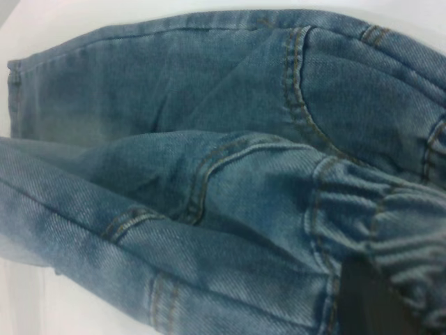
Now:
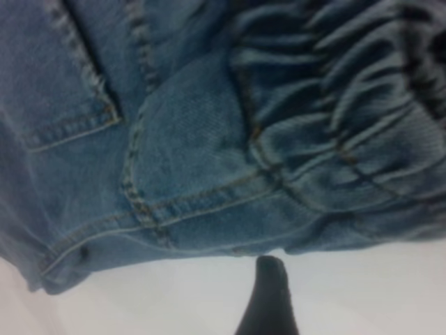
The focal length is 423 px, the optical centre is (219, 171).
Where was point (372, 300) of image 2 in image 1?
out of view
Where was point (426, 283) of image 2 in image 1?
out of view
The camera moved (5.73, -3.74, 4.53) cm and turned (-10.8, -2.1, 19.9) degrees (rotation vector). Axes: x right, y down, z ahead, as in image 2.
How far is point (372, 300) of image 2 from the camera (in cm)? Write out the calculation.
In image 1: out of view, so can't triangulate
Estimated depth: about 17.3 cm
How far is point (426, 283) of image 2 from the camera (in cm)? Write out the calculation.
In image 1: out of view, so can't triangulate
Estimated depth: about 15.4 cm
